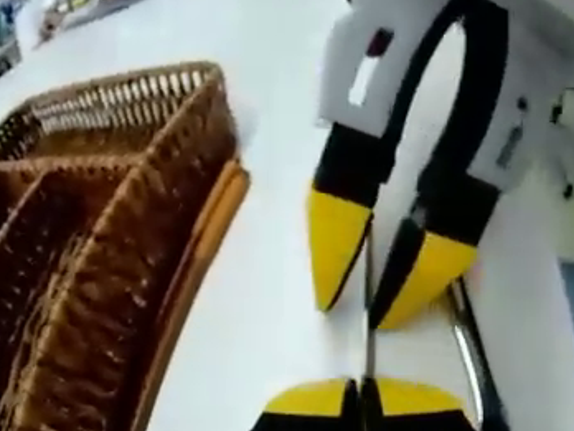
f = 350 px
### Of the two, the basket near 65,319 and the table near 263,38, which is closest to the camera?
the basket

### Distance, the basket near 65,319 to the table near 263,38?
about 0.373 metres

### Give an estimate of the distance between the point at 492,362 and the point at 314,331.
about 0.075 metres

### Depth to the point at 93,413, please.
about 0.105 metres

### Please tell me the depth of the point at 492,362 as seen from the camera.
about 0.113 metres

